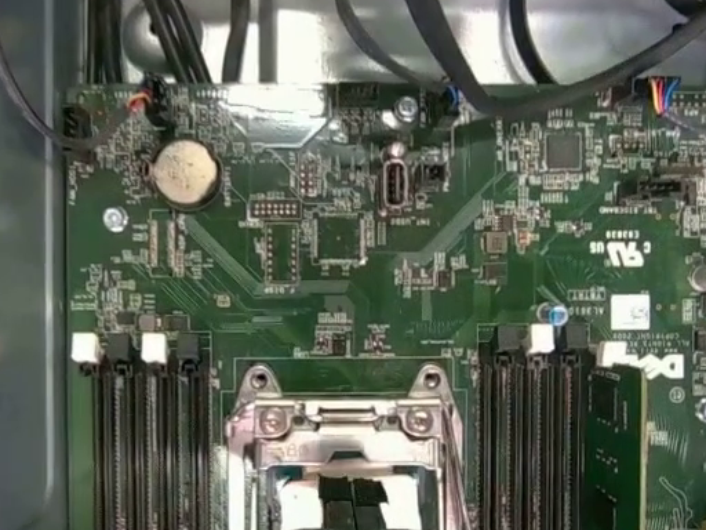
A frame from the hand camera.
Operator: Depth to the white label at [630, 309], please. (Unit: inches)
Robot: 7.2 in.
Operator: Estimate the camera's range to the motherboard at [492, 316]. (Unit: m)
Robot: 0.182 m.
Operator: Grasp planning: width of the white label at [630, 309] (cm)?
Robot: 1.3 cm.
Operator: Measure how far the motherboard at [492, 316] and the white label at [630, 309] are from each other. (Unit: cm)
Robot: 4.7 cm.
